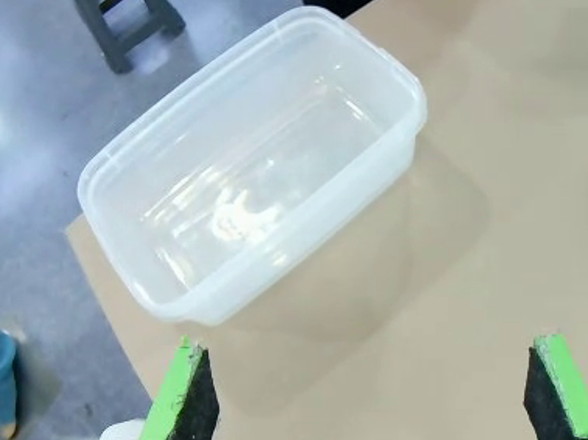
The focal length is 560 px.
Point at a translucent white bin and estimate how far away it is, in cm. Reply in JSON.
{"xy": [268, 150], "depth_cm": 64.3}
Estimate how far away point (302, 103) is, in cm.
66.2
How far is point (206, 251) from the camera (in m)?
0.593
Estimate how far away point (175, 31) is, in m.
2.046
